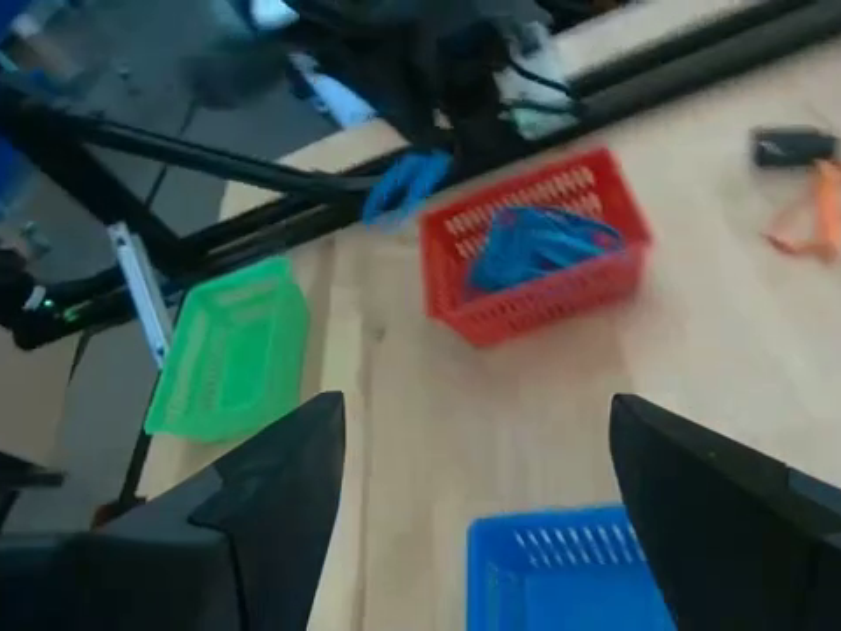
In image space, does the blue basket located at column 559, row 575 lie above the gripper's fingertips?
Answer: no
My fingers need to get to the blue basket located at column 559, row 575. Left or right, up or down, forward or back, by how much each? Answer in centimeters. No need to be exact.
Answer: right by 6; down by 18; forward by 14
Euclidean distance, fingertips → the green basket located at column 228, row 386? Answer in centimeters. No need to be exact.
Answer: 45
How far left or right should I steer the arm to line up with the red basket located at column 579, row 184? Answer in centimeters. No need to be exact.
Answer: right by 10
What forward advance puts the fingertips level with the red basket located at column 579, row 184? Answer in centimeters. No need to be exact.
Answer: 35
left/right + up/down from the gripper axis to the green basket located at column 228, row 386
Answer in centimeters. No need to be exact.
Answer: left by 19; down by 18
